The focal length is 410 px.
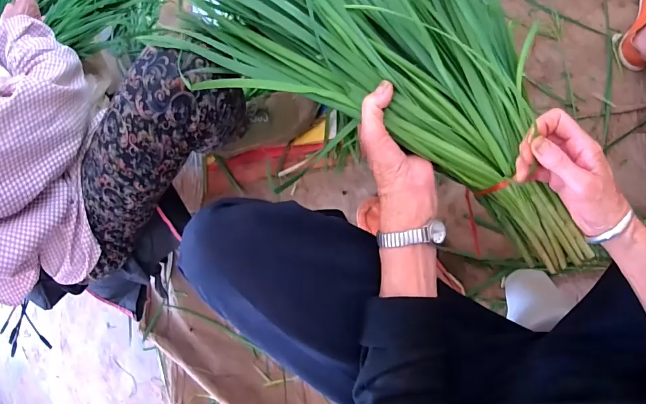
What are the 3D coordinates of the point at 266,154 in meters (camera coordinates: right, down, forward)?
(-0.111, -0.093, 0.793)

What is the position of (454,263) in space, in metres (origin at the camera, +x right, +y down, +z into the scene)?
(0.229, 0.107, 0.683)

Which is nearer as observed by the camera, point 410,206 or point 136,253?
point 410,206

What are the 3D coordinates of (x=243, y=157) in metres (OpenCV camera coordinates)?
(-0.161, -0.090, 0.812)

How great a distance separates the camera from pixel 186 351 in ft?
2.70

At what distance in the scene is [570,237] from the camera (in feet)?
1.22

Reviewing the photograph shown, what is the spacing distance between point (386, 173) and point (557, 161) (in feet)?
0.51

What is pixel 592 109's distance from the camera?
59.5cm

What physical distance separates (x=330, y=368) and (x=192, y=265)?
0.16 m

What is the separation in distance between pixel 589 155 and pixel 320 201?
20.93 inches

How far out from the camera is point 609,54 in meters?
0.58

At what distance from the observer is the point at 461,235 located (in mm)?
690

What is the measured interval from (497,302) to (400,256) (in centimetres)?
39.5

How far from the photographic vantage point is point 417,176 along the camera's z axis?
376mm

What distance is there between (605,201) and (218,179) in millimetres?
719

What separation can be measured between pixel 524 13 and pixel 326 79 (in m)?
0.51

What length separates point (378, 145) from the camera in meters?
0.37

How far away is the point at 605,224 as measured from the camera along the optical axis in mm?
284

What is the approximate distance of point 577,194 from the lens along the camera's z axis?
29.1cm
